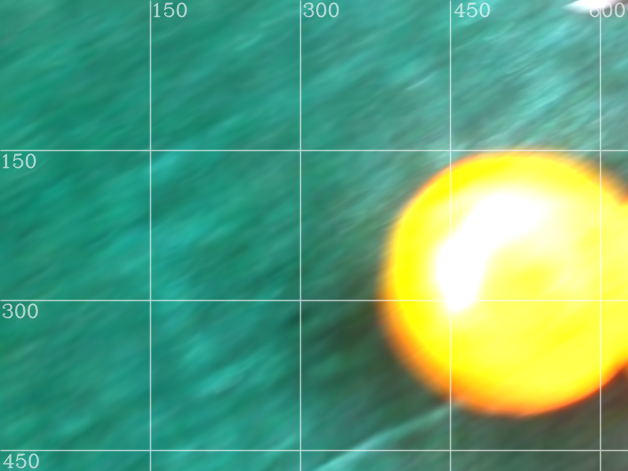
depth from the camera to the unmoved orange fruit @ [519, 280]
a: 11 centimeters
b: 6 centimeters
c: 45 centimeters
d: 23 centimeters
d

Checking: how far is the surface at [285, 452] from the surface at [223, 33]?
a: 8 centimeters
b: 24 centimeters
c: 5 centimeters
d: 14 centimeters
d

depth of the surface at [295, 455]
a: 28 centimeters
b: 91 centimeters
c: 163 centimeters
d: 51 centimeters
a

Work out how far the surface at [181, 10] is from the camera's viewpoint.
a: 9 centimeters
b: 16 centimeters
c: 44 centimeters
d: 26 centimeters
d

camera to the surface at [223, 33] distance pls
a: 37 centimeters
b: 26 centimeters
b

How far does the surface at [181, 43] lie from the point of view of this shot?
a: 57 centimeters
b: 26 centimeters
b

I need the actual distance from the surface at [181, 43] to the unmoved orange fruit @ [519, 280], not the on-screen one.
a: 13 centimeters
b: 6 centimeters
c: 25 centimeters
a

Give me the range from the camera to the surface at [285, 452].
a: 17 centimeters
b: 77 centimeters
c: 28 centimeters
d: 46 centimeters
c

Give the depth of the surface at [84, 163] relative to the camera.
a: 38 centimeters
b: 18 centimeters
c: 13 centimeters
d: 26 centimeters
d

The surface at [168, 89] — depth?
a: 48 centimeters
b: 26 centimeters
b

